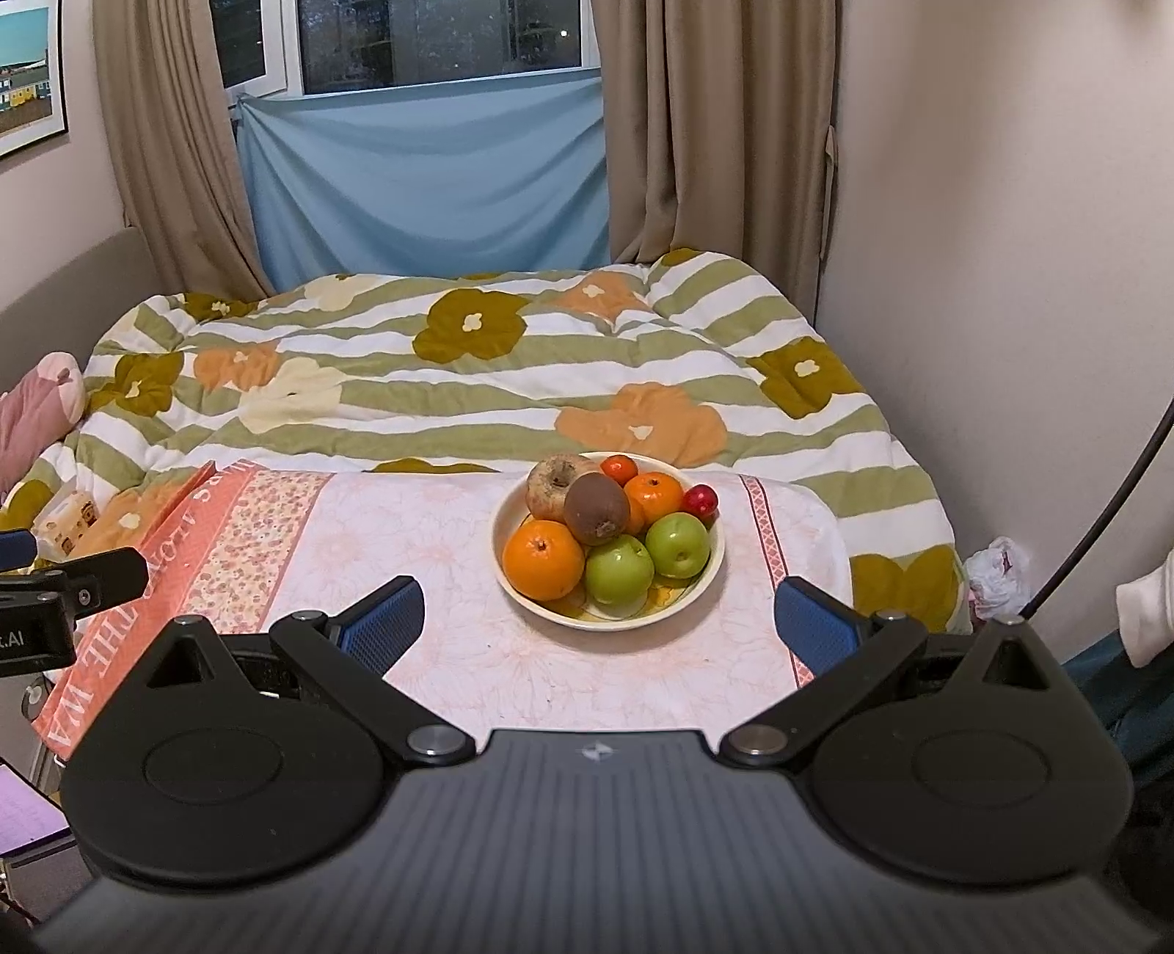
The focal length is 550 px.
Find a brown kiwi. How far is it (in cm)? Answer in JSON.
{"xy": [596, 508], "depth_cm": 39.9}
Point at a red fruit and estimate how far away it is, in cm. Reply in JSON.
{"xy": [698, 501], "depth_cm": 45.3}
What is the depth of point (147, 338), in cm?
105.8
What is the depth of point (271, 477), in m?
0.56
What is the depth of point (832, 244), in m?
1.38
